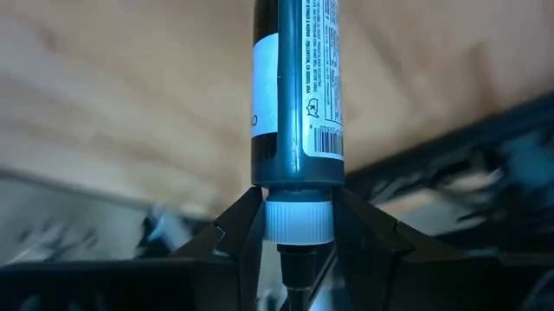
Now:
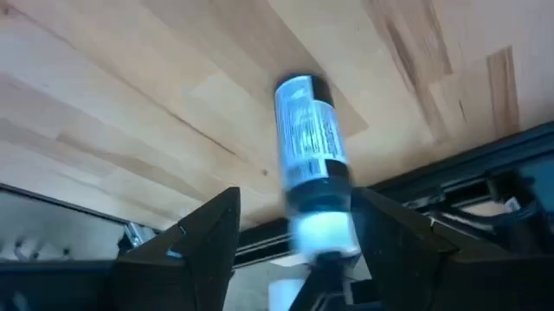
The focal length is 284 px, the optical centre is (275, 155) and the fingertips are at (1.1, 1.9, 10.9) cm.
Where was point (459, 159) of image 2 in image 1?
[446, 139]
